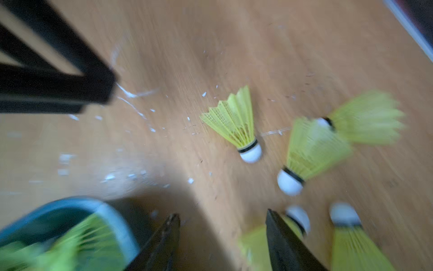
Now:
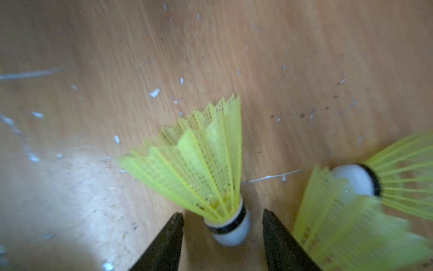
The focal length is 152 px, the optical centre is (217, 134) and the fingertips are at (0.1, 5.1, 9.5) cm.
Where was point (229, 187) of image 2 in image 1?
[248, 124]
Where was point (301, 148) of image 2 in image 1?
[289, 115]
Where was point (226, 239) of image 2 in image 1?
[246, 156]
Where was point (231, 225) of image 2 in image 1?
[249, 147]
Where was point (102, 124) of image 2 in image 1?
[181, 112]
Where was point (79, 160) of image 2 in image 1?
[172, 130]
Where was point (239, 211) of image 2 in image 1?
[254, 141]
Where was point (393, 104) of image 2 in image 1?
[348, 83]
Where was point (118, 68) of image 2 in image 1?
[185, 84]
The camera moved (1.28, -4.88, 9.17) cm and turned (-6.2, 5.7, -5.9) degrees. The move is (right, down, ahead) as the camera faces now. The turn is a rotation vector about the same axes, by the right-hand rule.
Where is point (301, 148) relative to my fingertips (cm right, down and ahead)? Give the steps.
Match in image 1: (289, 115)
Lens distortion: small
Without the rotation = (289, 115) rotated by (6.2, -5.7, 5.9) degrees = (275, 106)
Disparity in y = 106 − 148 = -42 px
Pixels from centre = 106 − 134 = -28 px
Depth = (focal length × move down − pixels from centre × move ahead) / disparity = (152 × (-4.88) − (-28) × 9.17) / (-42) = (-741.76 − (-256.76)) / (-42) = -485 / (-42) = 11.5 cm
Right of the camera = (x − centre x) × depth / focal length = (301 − 217) × 11.5 / 152 = 6.4 cm
Down from the camera = (y − centre y) × depth / focal length = (148 − 134) × 11.5 / 152 = 1.1 cm
From the fingertips = (right, down, depth) − fingertips = (6.4, 1.1, 11.5) − (0.1, 5.1, 9.5) = (6.3, -4.0, 2.0) cm
If I closed now, would that point be between the fingertips? no
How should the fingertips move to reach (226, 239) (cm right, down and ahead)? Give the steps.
Match in image 1: (246, 156)
Lens distortion: small
Without the rotation = (246, 156) rotated by (6.2, -5.7, 5.9) degrees = (229, 141)
Disparity in y = 141 − 239 = -98 px
Pixels from centre = 141 − 134 = 7 px
Depth = (focal length × move down − pixels from centre × move ahead) / disparity = (152 × (-4.88) − 7 × 9.17) / (-98) = (-741.76 − 64.19) / (-98) = -805.95 / (-98) = 8.2 cm
Right of the camera ≈ 0.5 cm
Down from the camera ≈ 5.3 cm
From the fingertips = (right, down, depth) − fingertips = (0.5, 5.3, 8.2) − (0.1, 5.1, 9.5) = (0.4, 0.2, -1.3) cm
If I closed now, would that point be between the fingertips? yes
